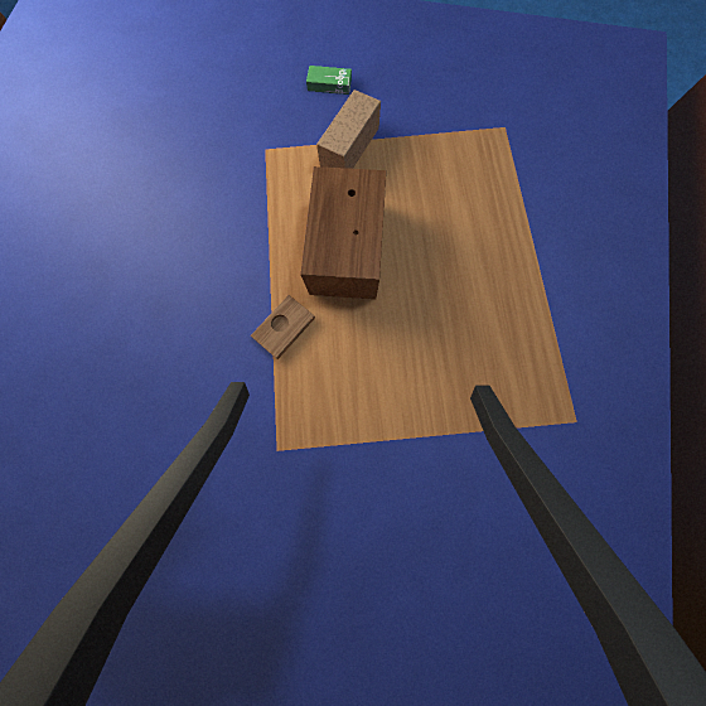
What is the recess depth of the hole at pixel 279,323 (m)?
0.005 metres
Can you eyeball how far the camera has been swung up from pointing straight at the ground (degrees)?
11 degrees
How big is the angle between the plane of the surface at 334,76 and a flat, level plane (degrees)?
0 degrees
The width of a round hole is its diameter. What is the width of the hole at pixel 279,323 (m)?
0.021 metres
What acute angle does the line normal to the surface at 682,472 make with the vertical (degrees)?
90 degrees
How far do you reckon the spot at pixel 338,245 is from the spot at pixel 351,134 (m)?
0.164 metres
